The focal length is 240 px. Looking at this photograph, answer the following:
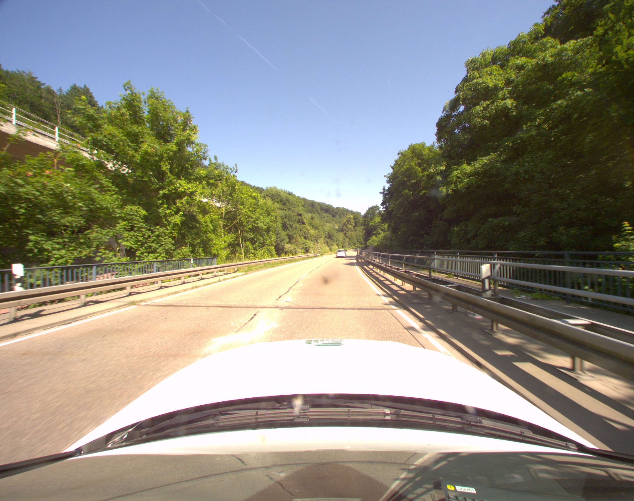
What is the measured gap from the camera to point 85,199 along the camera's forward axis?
958 cm

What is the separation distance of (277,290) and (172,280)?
18.6 feet

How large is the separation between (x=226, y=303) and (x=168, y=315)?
4.95ft

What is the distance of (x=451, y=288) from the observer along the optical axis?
540 cm

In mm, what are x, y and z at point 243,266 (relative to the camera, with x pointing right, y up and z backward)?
(-5386, -1206, -16439)

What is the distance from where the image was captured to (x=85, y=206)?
29.6ft

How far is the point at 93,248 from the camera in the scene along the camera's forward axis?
839cm

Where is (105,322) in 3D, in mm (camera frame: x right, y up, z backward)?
(-4495, -1504, -4930)

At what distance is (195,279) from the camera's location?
1117 cm

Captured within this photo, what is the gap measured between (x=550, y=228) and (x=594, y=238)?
5.98ft

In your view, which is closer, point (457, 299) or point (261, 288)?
point (457, 299)

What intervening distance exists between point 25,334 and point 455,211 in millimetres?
23358

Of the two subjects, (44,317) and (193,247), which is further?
(193,247)

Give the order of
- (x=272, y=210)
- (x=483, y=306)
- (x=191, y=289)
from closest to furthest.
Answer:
(x=483, y=306) → (x=191, y=289) → (x=272, y=210)

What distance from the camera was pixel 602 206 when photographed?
9.83 m

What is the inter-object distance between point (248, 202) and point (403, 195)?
57.1 ft

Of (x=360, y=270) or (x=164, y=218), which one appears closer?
(x=164, y=218)

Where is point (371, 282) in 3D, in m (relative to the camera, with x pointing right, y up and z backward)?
(2.33, -1.52, -10.97)

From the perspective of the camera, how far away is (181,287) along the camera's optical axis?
8990 mm

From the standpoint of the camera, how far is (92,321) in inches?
200

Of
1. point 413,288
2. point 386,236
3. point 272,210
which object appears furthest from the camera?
point 386,236

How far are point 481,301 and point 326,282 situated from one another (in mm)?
7528

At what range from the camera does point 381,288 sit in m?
9.29
